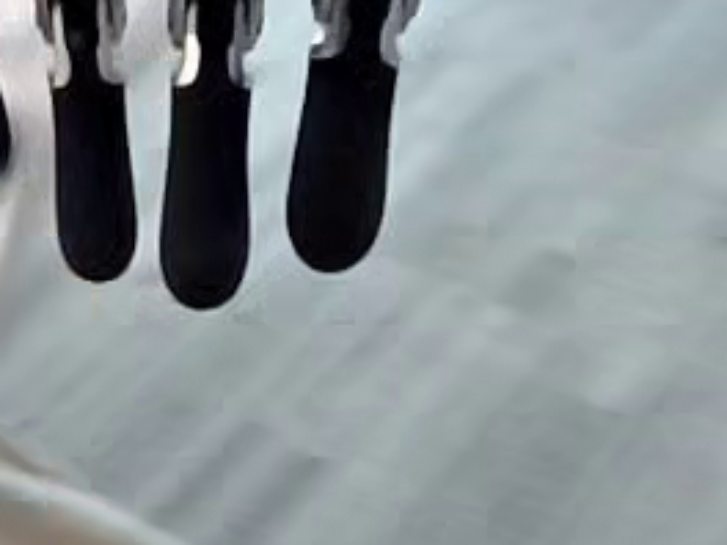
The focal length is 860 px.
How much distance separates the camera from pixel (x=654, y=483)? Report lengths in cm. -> around 73.9cm
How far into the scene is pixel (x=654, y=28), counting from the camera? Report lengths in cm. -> around 104.6cm
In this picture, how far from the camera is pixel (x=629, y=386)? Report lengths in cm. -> around 79.3cm
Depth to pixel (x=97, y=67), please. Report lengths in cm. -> around 13.5cm
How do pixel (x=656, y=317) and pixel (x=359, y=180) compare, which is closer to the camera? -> pixel (x=359, y=180)
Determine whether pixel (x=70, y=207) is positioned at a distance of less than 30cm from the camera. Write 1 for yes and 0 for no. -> 1
